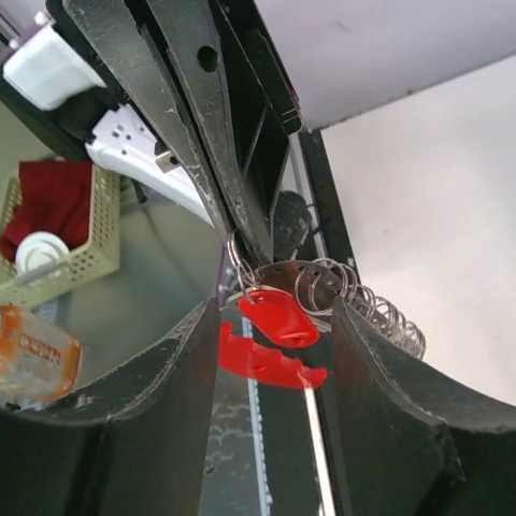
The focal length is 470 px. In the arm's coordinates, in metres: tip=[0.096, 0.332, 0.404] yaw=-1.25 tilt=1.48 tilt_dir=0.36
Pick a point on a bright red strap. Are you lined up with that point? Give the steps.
Bright red strap: at (271, 363)
Going straight down, the gripper lands at: (425, 479)
Error right in the image ≈ -0.034 m
Error up in the image ≈ 0.013 m
Image right, in the arm's axes = (cos(yaw), sin(yaw)) = (cos(-1.25), sin(-1.25)) = (0.315, -0.949)
Image up, in the arm's axes = (-sin(yaw), cos(yaw)) = (0.949, 0.315)
Move = error right × image right + error up × image up = -0.034 × (0.315, -0.949) + 0.013 × (0.949, 0.315) = (0.002, 0.036) m
Goal = tip + move = (0.096, 0.332) + (0.002, 0.036) = (0.098, 0.368) m
Length of the move = √(0.002² + 0.036²) = 0.036 m
Lined up (within 0.02 m)? 0.036 ≥ 0.02, so no
